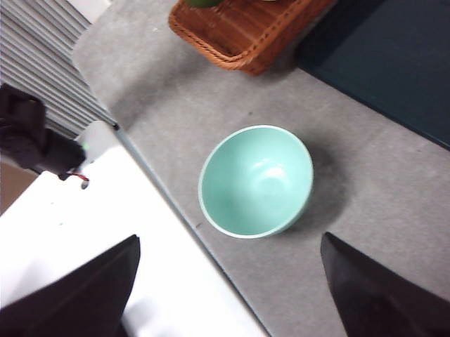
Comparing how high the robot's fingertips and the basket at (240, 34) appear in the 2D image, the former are lower.
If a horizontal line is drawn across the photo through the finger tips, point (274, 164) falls above it.
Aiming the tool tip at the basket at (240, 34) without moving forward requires 1 centimetre right and 9 centimetres up.
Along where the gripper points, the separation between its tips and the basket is 41 centimetres.
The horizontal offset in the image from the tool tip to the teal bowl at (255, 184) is 3 centimetres right.
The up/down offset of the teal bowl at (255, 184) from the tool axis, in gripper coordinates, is 8 centimetres down.
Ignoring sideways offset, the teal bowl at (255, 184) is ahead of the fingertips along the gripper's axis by 23 centimetres.
